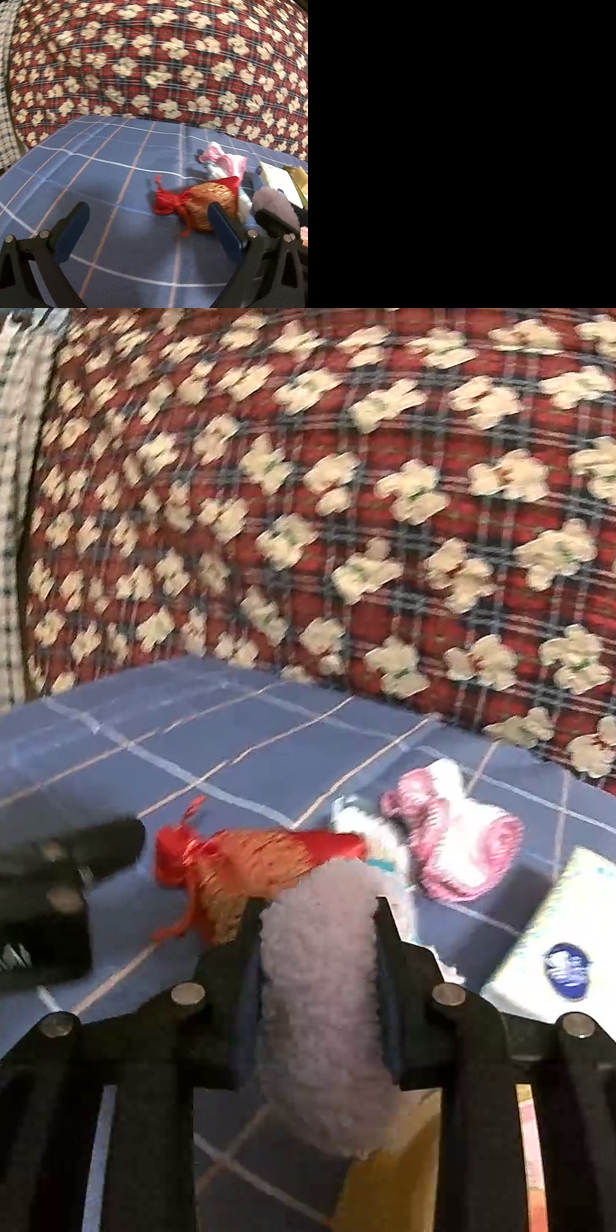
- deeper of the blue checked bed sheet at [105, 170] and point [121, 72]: point [121, 72]
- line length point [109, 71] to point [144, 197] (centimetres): 40
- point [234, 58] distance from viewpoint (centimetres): 32
